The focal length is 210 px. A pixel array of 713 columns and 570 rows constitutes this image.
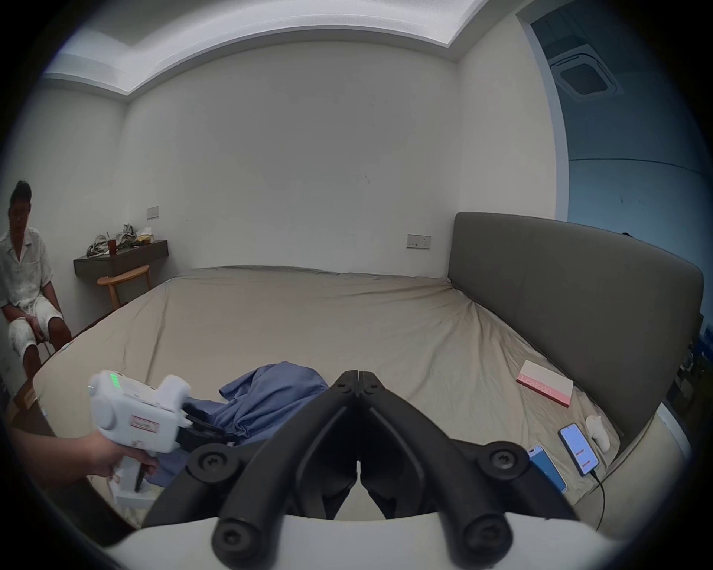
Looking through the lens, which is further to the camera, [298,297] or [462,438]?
[298,297]

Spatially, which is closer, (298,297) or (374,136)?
(298,297)

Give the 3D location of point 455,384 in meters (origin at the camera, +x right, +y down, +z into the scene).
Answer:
(0.273, 0.272, 0.503)

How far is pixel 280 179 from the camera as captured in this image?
1.24 meters

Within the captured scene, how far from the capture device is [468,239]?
1.19m

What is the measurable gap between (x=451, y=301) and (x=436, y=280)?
0.41m

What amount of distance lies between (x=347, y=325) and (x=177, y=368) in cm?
60.6

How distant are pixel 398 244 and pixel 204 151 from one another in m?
1.62

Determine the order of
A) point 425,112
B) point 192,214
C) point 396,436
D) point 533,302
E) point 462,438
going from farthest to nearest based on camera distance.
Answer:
1. point 192,214
2. point 425,112
3. point 533,302
4. point 462,438
5. point 396,436

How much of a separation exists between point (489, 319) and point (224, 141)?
2.00m

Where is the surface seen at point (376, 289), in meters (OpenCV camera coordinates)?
(0.116, 0.021, 1.181)

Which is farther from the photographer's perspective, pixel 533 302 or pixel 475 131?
pixel 475 131

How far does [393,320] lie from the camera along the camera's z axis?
2.783ft

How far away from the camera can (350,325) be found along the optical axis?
2.602 ft

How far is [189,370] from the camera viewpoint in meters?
0.45

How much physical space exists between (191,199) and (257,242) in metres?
0.69

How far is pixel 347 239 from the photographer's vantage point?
55.42 inches

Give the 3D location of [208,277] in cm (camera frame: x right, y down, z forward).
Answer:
(-97.5, -5.2, 118.5)

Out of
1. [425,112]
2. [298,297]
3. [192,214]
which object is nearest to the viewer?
[298,297]

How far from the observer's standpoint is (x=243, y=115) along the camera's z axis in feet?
3.42

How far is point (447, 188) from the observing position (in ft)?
4.34

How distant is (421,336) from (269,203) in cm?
123.7

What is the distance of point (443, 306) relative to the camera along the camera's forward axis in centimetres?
101.1
